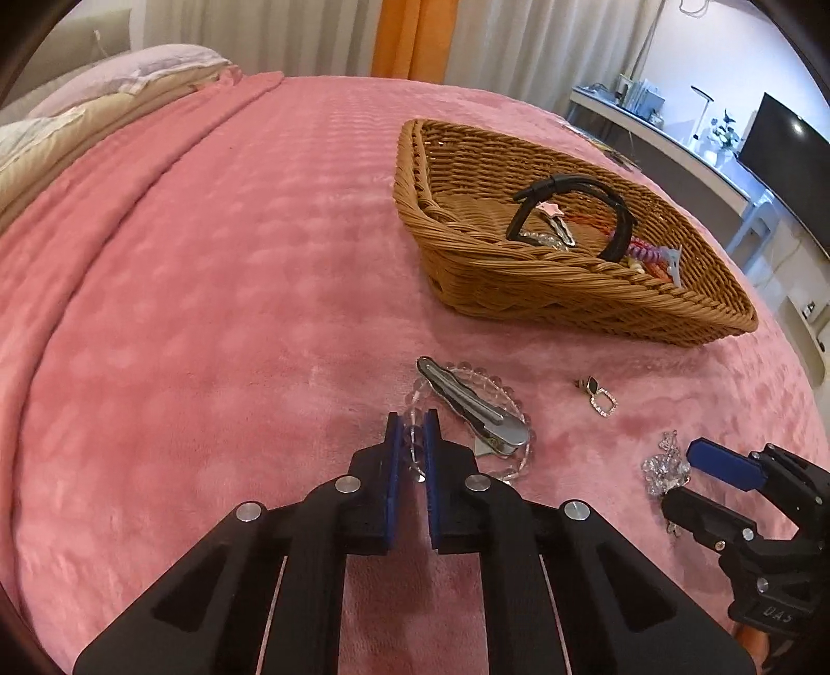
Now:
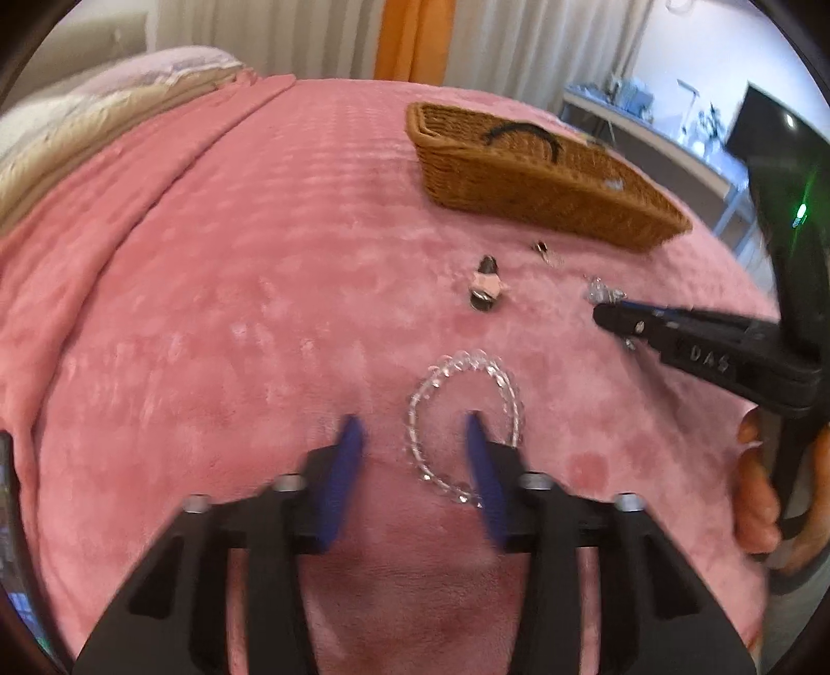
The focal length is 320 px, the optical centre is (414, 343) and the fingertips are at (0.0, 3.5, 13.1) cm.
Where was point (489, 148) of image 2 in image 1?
[536, 255]
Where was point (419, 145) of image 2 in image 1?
[421, 236]
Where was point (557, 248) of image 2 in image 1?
[609, 378]
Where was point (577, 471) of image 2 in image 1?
out of view
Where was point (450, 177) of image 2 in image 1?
[470, 284]
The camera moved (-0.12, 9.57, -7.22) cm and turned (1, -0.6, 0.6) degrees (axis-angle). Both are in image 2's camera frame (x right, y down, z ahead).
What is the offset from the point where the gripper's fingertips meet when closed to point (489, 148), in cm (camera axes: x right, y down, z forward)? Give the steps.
Match in image 1: (536, 255)
Lens distortion: too large to triangulate
Depth by eye ≈ 17.7 cm
Right of the camera ≈ 4.9 cm
Down from the camera ≈ -12.7 cm
Offset = (right, down, depth) - fingertips = (4.9, -12.7, 17.7) - (0.0, 3.5, 13.1) = (4.9, -16.2, 4.6) cm
Between the fingers? no
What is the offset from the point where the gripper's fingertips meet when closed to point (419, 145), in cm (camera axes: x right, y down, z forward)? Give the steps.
Match in image 1: (421, 236)
Lens distortion: too large to triangulate
Depth by eye ≈ 18.4 cm
Right of the camera ≈ 0.3 cm
Down from the camera ≈ -13.2 cm
Offset = (right, down, depth) - fingertips = (0.3, -13.2, 18.4) - (0.0, 3.5, 13.1) = (0.3, -16.7, 5.3) cm
Between the fingers? no
